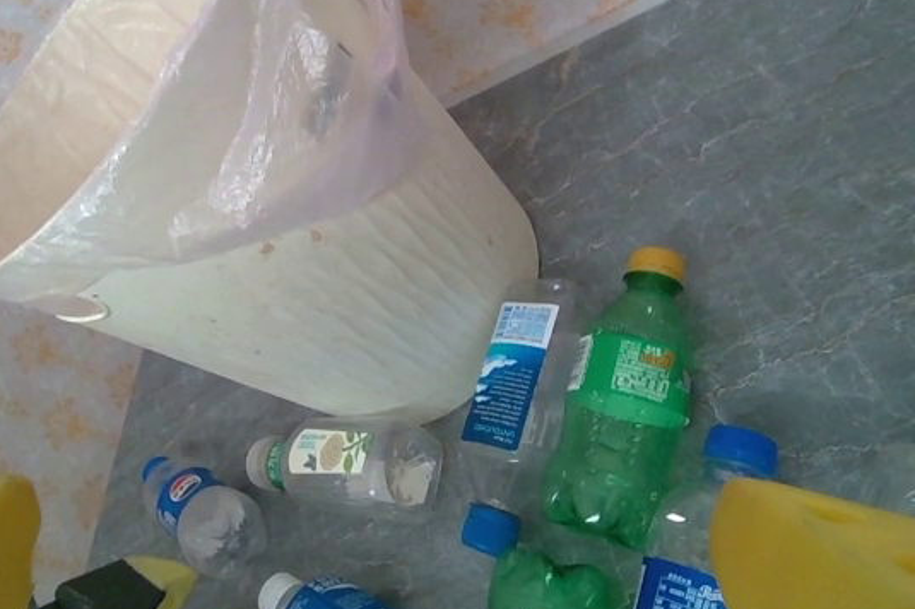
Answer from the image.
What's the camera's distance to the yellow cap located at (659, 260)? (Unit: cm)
Roughly 37.3 cm

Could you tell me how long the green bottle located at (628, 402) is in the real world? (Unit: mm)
Roughly 157 mm

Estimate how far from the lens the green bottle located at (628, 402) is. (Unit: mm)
Roughly 333 mm

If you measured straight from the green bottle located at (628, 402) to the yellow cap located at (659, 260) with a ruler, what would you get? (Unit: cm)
Roughly 8.8 cm

